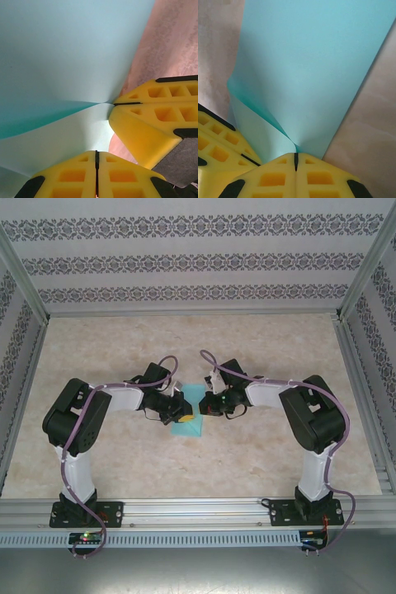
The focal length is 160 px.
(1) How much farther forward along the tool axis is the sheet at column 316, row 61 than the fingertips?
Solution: Approximately 1.4 cm
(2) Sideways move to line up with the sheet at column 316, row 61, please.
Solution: Right by 1.0 cm
